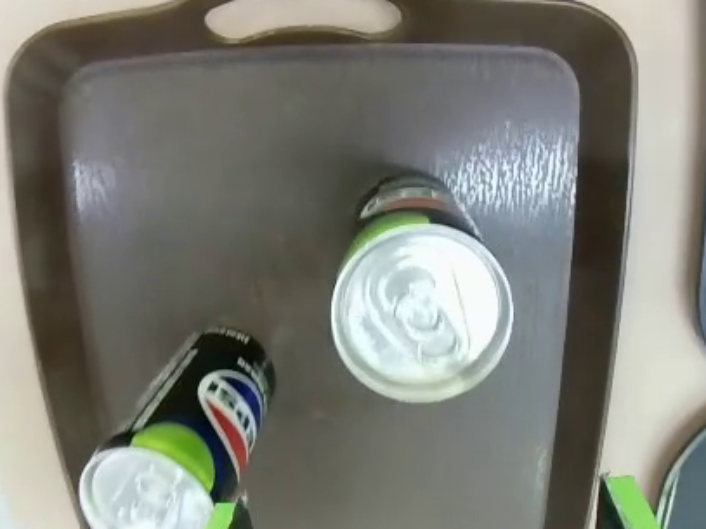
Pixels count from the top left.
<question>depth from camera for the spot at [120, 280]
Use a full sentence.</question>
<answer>The distance between the camera and the spot at [120, 280] comes out to 30.4 centimeters.</answer>
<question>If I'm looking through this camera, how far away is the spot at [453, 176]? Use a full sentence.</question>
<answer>The range from the camera to the spot at [453, 176] is 28.1 centimeters.</answer>
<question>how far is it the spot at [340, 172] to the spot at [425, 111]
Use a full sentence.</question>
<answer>distance from the spot at [340, 172] to the spot at [425, 111] is roughly 4.7 centimeters</answer>
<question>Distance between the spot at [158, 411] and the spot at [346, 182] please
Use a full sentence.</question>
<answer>The spot at [346, 182] lies at a distance from the spot at [158, 411] of about 13.1 centimeters.</answer>
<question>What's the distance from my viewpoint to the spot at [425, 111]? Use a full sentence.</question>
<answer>Judging by eye, the spot at [425, 111] is 27.5 centimeters from the camera.</answer>
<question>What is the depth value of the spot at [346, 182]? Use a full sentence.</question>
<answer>Seen from the camera, the spot at [346, 182] lies at a depth of 28.5 centimeters.</answer>
